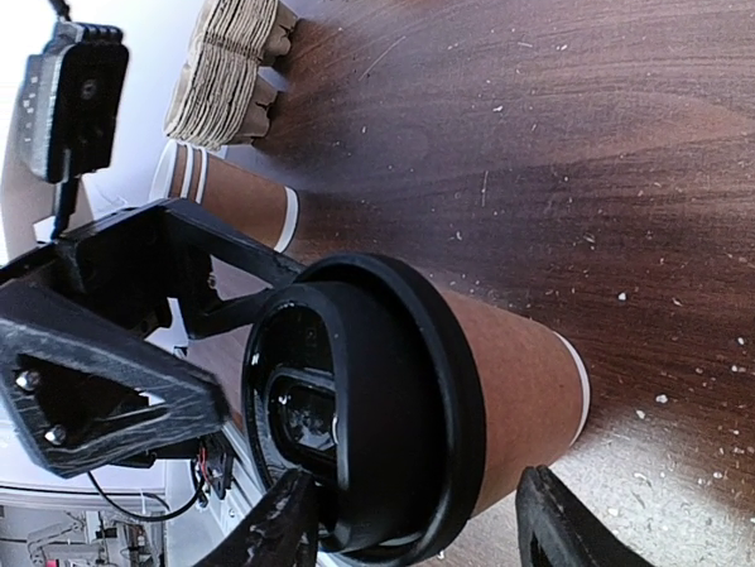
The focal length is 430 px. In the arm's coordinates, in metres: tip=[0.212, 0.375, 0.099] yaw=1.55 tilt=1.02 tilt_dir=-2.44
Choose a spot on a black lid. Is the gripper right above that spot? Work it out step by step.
Black lid: pixel (362, 395)
Spot straight below the gripper: (416, 490)
Gap right in the picture ~ 0.007 m (measured in the arm's xy plane; from this camera angle, the point appears left of the landing spot)
Gap up in the picture ~ 0.024 m
Picture right, in the arm's axes = (cos(yaw), sin(yaw)) = (cos(1.55), sin(1.55)) = (0.021, 1.000)
Picture up, in the arm's axes = (-sin(yaw), cos(yaw)) = (-1.000, 0.021)
Move = gap right * picture right + gap up * picture up = 0.007 * (0.021, 1.000) + 0.024 * (-1.000, 0.021) = (-0.024, 0.008) m
Goal = tip + move = (0.212, 0.375) + (-0.024, 0.008) = (0.188, 0.383) m
Length of the move = sqrt((-0.024)**2 + 0.008**2) = 0.025 m
Lined up (within 0.02 m)? 0.025 >= 0.02, so no
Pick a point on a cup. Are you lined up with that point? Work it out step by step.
Cup: pixel (254, 203)
Spot straight below the gripper: (416, 490)
Gap right in the picture ~ -0.224 m
Gap up in the picture ~ 0.163 m
Picture right, in the arm's axes = (cos(yaw), sin(yaw)) = (cos(1.55), sin(1.55)) = (0.021, 1.000)
Picture up, in the arm's axes = (-sin(yaw), cos(yaw)) = (-1.000, 0.021)
Move = gap right * picture right + gap up * picture up = -0.224 * (0.021, 1.000) + 0.163 * (-1.000, 0.021) = (-0.168, -0.221) m
Goal = tip + move = (0.212, 0.375) + (-0.168, -0.221) = (0.044, 0.154) m
Length of the move = sqrt((-0.168)**2 + (-0.221)**2) = 0.278 m
Lined up (within 0.02 m)? 0.278 >= 0.02, so no
